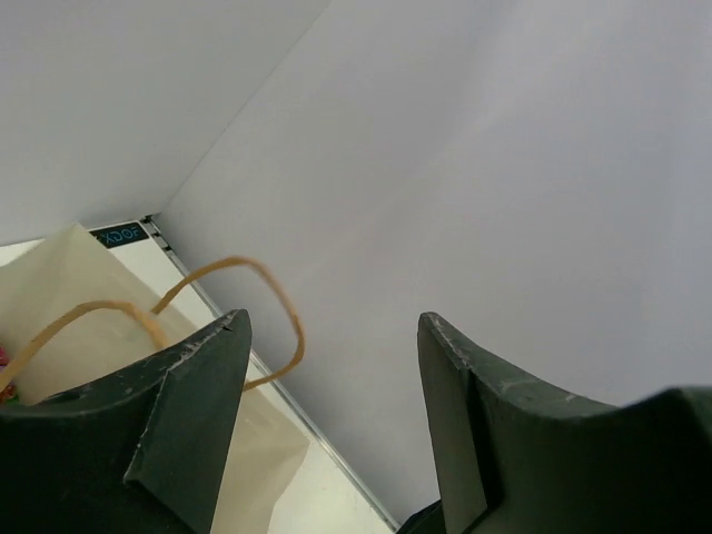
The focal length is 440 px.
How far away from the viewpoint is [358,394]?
696 mm

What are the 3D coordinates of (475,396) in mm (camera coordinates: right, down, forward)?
(24, 23, 80)

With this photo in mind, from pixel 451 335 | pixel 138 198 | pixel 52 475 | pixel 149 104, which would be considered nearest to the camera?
pixel 52 475

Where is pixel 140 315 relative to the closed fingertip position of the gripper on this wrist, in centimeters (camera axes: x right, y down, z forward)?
(-13.7, 1.4, 14.9)

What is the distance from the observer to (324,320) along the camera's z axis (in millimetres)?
683

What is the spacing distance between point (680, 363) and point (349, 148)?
1.605 feet

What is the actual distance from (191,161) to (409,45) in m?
0.36

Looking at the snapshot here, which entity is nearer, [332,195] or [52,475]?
[52,475]

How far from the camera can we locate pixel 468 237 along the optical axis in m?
0.58

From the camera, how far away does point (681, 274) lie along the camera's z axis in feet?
1.61

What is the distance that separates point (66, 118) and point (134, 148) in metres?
0.12

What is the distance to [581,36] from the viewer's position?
47.0cm

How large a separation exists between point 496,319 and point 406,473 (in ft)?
1.00

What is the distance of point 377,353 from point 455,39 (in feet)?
1.43

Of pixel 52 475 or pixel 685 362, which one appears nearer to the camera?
pixel 52 475

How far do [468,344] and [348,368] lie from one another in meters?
0.60

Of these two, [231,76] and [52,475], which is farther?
[231,76]

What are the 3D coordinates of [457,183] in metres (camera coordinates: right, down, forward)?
(0.143, -0.114, 0.565)

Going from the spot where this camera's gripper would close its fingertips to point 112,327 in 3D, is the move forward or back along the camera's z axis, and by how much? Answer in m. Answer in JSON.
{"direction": "forward", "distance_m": 0.159}

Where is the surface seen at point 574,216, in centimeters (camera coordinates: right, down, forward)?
(27.1, -6.5, 51.7)

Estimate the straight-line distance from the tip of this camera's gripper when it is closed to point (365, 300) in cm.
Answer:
50.5

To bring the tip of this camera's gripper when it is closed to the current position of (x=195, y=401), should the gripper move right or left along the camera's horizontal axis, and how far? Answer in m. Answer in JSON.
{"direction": "left", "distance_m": 0.030}

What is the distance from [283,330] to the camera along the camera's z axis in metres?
0.71

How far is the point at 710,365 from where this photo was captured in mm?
502

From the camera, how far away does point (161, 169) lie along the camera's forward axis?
0.63 metres

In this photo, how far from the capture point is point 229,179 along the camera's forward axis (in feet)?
2.23

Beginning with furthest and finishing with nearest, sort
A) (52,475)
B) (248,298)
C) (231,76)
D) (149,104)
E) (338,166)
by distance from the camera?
1. (248,298)
2. (338,166)
3. (231,76)
4. (149,104)
5. (52,475)
